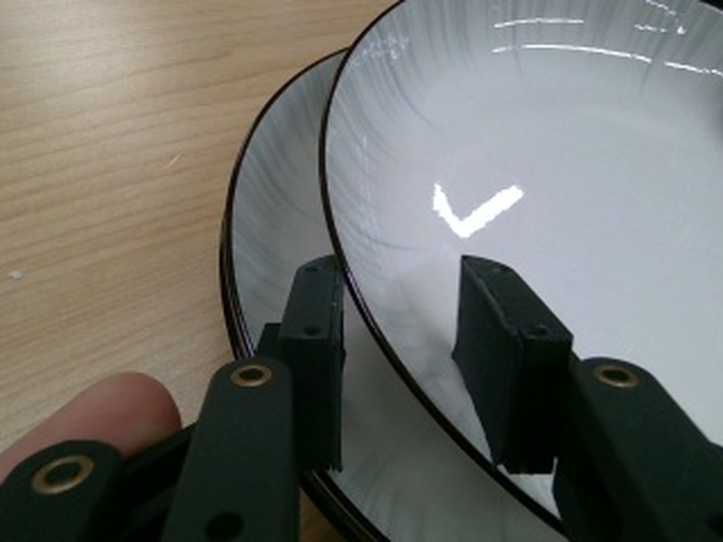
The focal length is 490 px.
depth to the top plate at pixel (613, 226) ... 17.0 centimeters
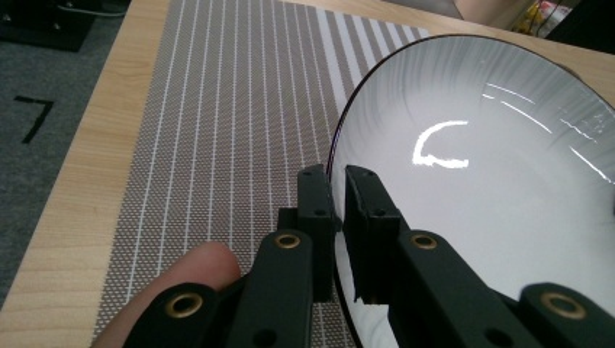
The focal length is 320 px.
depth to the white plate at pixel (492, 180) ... 17.7 centimeters
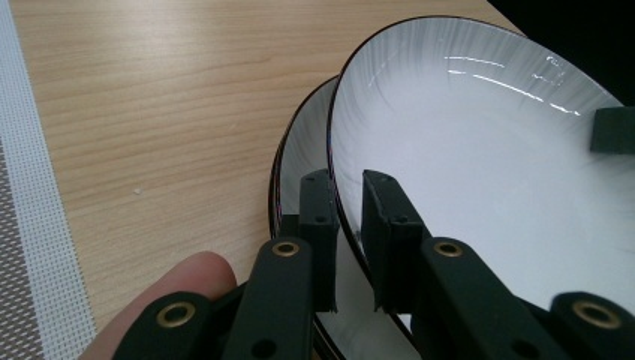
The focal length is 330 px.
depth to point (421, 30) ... 17.1 centimeters
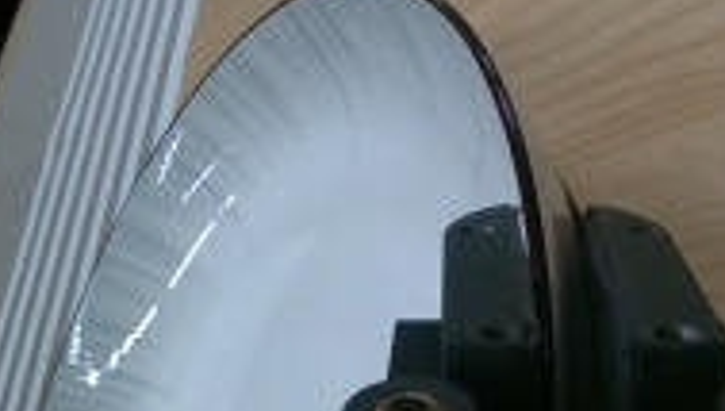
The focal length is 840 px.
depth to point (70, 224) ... 42.6 centimeters
